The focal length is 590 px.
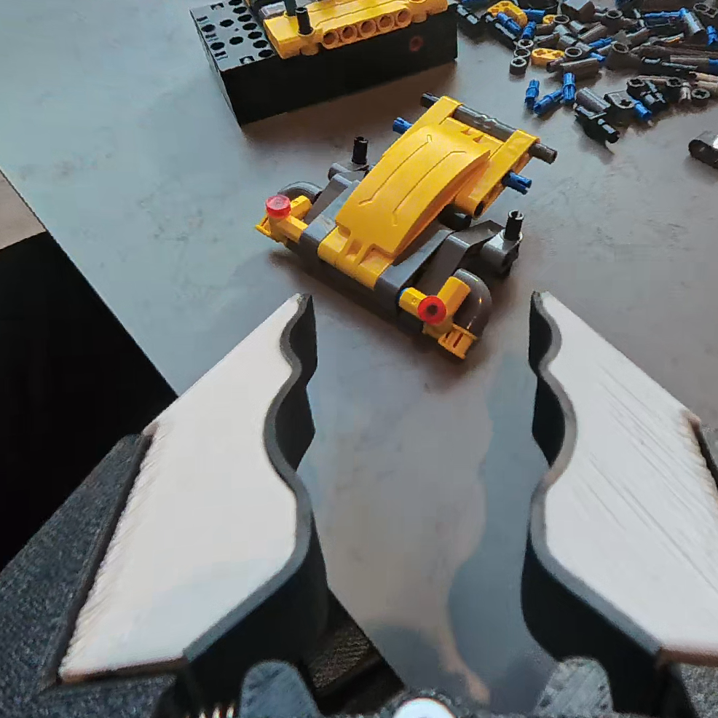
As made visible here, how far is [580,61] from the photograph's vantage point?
243mm

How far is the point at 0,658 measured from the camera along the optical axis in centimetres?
6.6

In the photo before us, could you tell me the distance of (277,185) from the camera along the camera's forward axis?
23.4 cm

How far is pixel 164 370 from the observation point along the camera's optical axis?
191 millimetres

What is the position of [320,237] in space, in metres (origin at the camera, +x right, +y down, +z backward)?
(-0.010, -0.039, -0.187)

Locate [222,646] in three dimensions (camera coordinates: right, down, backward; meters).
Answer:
(-0.014, 0.031, -0.065)

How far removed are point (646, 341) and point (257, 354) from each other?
12.1 centimetres

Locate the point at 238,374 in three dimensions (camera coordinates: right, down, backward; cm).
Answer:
(-2.0, 0.3, -10.9)

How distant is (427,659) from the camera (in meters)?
0.133

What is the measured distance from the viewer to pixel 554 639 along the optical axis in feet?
0.234

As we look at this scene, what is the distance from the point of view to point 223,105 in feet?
0.884

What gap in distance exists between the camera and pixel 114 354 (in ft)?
1.277

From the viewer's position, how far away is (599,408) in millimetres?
93
